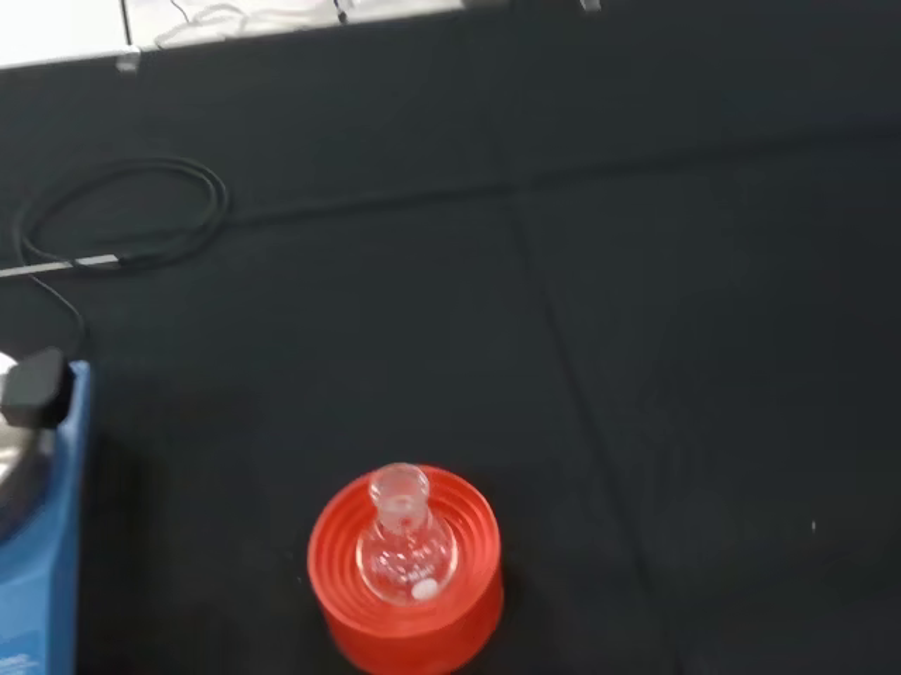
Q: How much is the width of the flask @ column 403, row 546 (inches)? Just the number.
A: 1.7
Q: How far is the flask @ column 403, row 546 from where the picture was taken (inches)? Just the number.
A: 16.0
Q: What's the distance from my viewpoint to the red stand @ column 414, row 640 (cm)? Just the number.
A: 39.2
